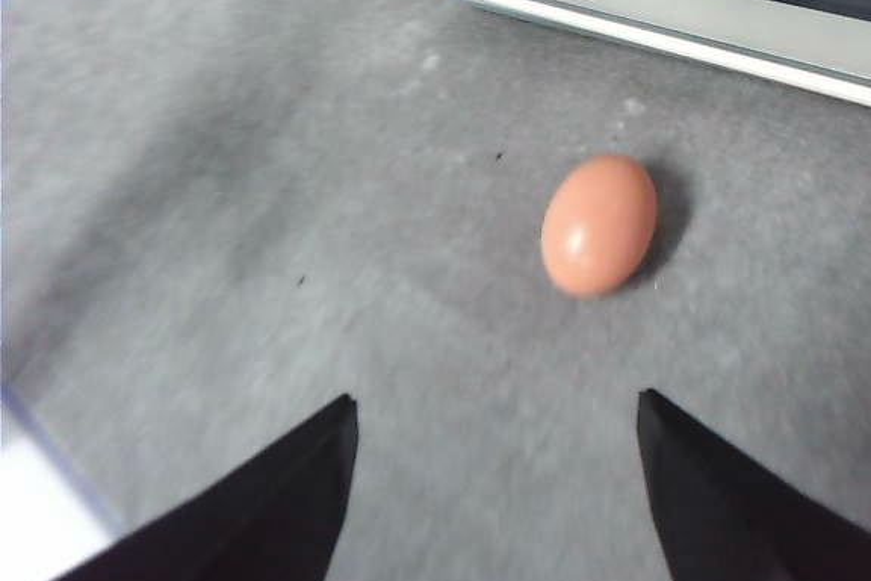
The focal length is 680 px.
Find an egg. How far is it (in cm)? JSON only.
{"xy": [602, 211], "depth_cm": 26.2}
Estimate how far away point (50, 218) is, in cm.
46.8
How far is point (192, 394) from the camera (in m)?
0.36
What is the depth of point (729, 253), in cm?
27.2
